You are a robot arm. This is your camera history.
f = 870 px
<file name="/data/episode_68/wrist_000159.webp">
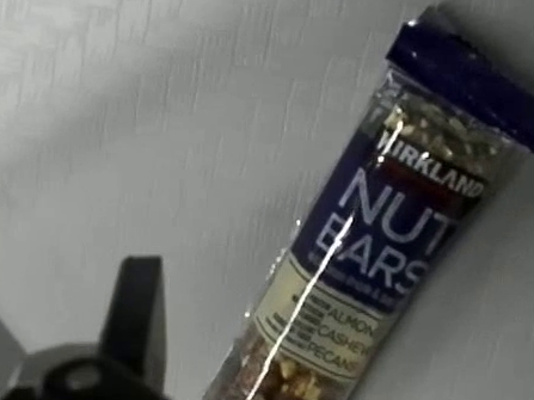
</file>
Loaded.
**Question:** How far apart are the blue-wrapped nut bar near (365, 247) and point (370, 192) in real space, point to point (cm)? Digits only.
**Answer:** 1.5

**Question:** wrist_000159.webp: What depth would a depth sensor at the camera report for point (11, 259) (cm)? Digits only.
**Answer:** 26.0

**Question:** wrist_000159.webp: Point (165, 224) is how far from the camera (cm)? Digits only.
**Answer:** 25.4

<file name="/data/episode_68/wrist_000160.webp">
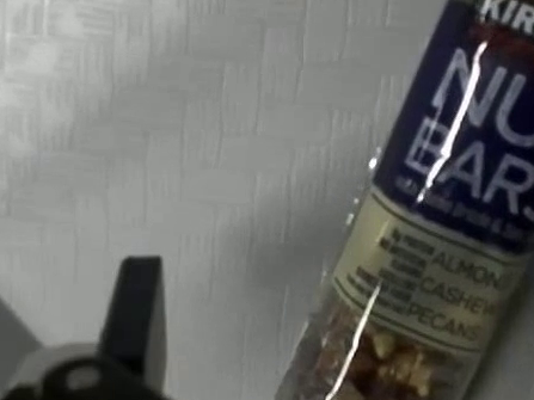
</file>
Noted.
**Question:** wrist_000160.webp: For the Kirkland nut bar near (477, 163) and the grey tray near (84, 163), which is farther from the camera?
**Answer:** grey tray

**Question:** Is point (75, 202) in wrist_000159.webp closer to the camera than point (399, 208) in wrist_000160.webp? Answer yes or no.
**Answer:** No

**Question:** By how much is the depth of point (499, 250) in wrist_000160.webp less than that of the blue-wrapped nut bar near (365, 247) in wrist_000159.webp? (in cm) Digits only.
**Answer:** 6.1

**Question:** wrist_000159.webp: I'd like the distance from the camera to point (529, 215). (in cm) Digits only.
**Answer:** 24.5

